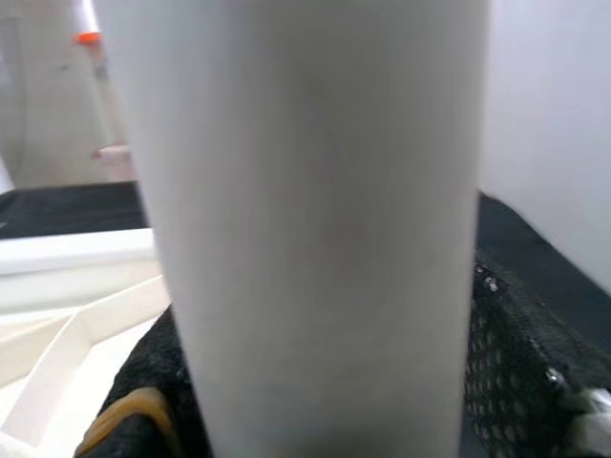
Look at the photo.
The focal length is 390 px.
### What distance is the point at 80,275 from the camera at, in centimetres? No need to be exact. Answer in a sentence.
From the lens, the point at 80,275 is about 31 cm away.

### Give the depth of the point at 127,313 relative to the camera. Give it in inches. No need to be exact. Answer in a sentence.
The point at 127,313 is at a depth of 11 in.

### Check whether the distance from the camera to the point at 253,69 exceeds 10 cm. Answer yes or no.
No.

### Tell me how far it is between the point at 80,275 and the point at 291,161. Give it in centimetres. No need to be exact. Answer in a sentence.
The point at 80,275 and the point at 291,161 are 33 cm apart.

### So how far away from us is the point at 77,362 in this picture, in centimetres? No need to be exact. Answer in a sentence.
The range from the camera to the point at 77,362 is 26 cm.

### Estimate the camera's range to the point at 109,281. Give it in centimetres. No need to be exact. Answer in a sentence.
The distance from the camera to the point at 109,281 is 32 cm.

